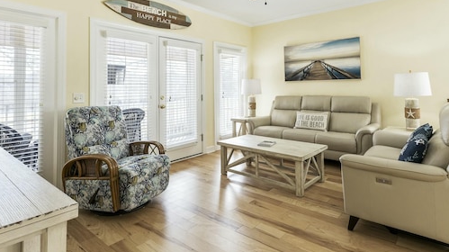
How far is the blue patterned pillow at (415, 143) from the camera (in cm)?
191.7
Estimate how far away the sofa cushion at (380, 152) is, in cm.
262.1
